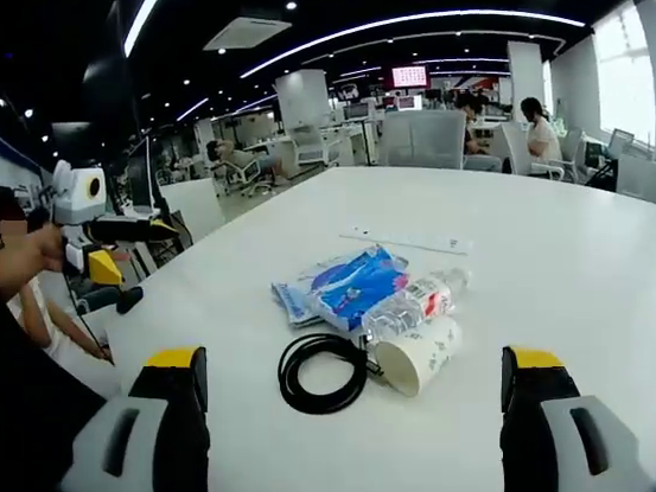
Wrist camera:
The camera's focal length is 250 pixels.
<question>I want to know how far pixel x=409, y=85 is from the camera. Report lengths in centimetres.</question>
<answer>262.5</answer>
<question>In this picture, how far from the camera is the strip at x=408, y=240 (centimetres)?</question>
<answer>52.9</answer>
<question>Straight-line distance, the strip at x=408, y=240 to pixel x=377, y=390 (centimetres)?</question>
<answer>34.9</answer>
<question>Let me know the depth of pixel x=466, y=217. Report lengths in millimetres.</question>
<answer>561</answer>
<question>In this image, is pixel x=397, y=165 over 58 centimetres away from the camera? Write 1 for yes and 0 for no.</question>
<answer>1</answer>
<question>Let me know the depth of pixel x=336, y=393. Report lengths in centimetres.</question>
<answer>26.2</answer>
